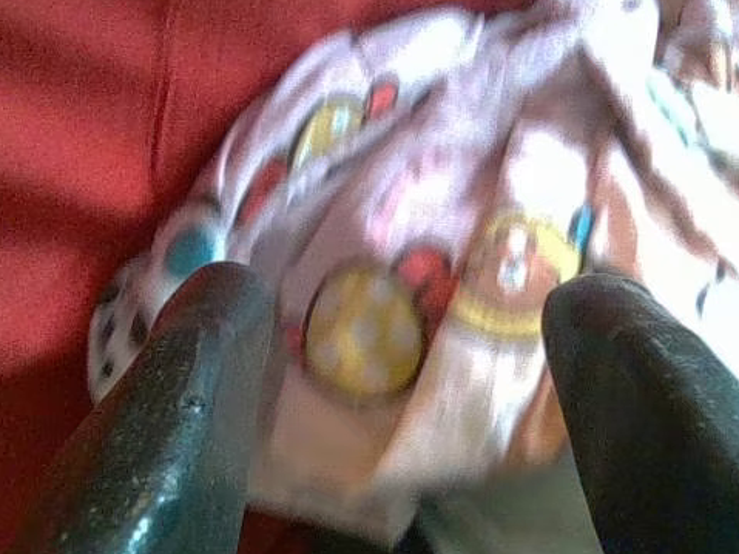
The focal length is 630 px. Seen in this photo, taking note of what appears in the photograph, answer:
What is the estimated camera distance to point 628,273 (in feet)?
0.976

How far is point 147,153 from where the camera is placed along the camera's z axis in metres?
0.294

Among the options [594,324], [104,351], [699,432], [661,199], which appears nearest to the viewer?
[699,432]

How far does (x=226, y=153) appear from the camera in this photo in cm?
32.3

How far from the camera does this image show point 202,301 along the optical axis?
0.087 metres

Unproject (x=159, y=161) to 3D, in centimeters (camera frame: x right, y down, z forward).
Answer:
(-10.4, -5.7, 30.7)

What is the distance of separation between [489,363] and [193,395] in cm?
22.3

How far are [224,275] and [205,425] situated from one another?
0.037 m

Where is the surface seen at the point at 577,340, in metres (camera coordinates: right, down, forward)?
(0.031, 0.009, 0.093)

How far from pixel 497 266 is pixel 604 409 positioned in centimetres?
21.6

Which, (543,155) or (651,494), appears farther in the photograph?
(543,155)

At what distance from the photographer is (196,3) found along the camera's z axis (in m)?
0.253

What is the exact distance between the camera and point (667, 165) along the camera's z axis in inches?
13.90

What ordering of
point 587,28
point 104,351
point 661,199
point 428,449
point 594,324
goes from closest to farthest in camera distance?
point 594,324, point 428,449, point 104,351, point 661,199, point 587,28

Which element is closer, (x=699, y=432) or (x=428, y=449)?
(x=699, y=432)

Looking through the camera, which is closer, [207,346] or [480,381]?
[207,346]

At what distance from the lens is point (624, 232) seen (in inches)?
12.35

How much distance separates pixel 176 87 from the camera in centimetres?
28.5

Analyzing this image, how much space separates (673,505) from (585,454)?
24mm

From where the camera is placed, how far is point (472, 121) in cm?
36.9

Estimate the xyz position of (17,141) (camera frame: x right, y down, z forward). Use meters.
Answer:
(-0.126, -0.048, 0.220)

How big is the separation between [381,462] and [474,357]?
2.38 inches

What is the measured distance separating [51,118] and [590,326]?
213 mm
